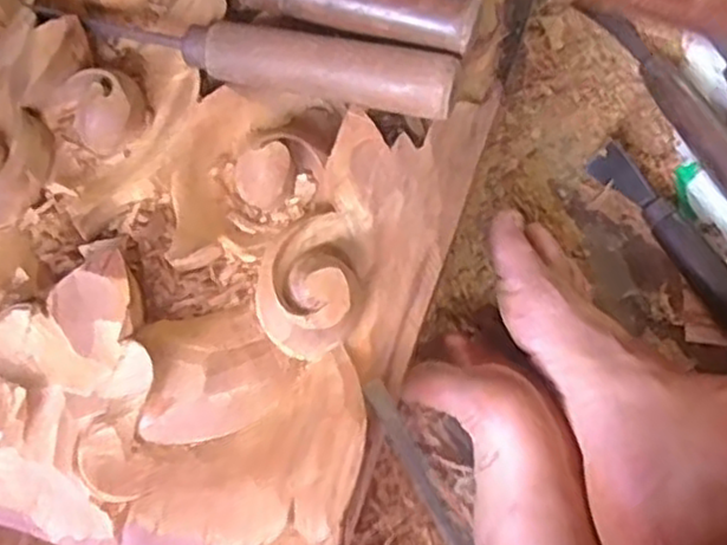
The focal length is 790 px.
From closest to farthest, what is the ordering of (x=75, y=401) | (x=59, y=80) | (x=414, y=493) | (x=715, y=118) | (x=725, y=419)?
1. (x=75, y=401)
2. (x=59, y=80)
3. (x=725, y=419)
4. (x=414, y=493)
5. (x=715, y=118)

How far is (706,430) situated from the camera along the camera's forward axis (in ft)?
1.332

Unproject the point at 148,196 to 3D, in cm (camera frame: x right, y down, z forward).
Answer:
(-9.5, -3.4, 35.2)

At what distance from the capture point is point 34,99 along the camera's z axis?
35.9 cm

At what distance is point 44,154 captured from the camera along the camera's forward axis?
354mm

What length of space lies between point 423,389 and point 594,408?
0.093m

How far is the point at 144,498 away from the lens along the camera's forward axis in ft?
1.048

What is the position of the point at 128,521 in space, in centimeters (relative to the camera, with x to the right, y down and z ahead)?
(-9.2, 9.7, 31.9)

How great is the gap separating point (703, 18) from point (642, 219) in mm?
219

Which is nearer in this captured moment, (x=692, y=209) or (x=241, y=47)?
(x=241, y=47)

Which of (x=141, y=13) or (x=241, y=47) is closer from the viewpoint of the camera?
(x=241, y=47)

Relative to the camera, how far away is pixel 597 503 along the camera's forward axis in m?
0.428

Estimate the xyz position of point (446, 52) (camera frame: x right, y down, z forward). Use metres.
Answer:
(0.036, -0.095, 0.335)

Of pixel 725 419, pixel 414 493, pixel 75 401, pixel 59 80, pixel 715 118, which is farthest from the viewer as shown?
pixel 715 118

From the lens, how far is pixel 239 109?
0.367 m

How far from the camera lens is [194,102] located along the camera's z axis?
35.8cm

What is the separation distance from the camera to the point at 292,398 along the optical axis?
337mm

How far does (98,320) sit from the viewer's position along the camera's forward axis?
0.324m

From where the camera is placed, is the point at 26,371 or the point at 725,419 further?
the point at 725,419

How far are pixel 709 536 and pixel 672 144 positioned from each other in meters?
0.272

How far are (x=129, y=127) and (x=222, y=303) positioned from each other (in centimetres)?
9.3

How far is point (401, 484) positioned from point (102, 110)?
27.3 cm

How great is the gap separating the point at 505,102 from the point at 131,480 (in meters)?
0.369
